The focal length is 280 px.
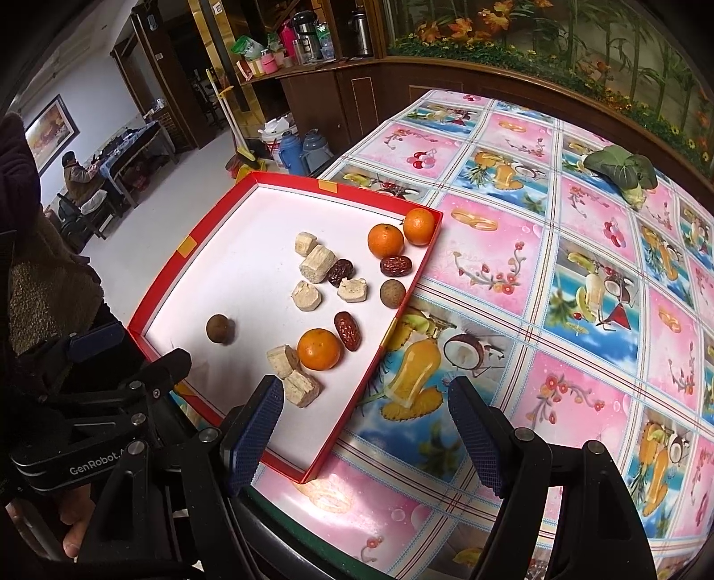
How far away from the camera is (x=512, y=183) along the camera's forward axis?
0.987ft

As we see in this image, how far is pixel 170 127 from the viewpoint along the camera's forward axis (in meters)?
2.291

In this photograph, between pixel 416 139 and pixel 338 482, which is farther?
pixel 416 139

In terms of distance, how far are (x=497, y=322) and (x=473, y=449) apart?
0.157 metres

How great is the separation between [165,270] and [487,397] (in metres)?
0.355

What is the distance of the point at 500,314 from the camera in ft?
0.719

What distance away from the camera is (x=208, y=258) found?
0.950 ft

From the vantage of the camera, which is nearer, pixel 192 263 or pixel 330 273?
pixel 330 273

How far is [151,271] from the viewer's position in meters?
1.540

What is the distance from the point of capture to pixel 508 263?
0.243 metres

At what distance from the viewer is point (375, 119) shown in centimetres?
127.2

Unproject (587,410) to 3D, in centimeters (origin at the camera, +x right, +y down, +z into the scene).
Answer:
(18.8, 8.7, 16.1)

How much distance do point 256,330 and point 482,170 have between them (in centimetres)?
34.6

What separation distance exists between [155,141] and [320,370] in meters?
4.124

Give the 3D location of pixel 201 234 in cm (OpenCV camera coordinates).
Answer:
(-20.3, -9.0, 29.1)

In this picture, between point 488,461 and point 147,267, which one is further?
point 147,267

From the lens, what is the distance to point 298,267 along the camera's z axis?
26.3 cm

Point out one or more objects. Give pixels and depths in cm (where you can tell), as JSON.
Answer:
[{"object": "green leafy vegetable", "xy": [622, 167]}, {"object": "red-rimmed white tray", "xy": [178, 263], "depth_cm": 27.4}, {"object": "person", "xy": [80, 178]}, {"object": "pink fruit-print cloth", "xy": [557, 267], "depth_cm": 23.2}]
